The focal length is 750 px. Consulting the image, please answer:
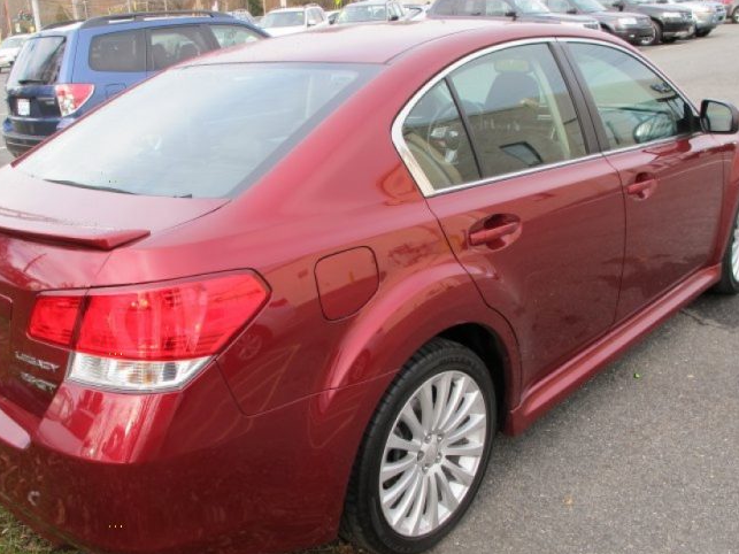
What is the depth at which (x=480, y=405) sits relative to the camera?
265 centimetres

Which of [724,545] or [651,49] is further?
[651,49]

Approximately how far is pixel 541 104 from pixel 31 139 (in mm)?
6592

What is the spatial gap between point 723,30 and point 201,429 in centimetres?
3093

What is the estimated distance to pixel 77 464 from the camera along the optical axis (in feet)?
5.91

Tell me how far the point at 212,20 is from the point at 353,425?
314 inches

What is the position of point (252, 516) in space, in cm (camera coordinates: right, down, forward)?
(-31, 64, 199)

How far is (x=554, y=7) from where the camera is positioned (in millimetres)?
21353

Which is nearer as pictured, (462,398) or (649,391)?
(462,398)

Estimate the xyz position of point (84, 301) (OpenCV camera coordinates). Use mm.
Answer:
(-691, 60, 1801)

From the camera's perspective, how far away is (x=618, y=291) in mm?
3298

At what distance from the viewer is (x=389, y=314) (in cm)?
214

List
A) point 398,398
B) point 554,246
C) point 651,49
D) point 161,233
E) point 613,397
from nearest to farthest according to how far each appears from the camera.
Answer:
point 161,233 < point 398,398 < point 554,246 < point 613,397 < point 651,49

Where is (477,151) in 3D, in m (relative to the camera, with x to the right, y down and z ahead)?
(0.38, -0.44, 2.67)

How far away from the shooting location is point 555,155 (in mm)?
2972

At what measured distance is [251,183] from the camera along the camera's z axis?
2112 mm

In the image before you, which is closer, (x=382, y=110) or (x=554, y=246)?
(x=382, y=110)

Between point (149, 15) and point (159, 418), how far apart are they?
7.82 meters

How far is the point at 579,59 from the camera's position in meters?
3.25

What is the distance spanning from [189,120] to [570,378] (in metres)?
1.78

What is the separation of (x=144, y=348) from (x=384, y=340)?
681 mm

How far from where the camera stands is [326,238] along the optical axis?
2.06 m

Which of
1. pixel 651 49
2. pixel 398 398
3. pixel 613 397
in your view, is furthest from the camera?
pixel 651 49
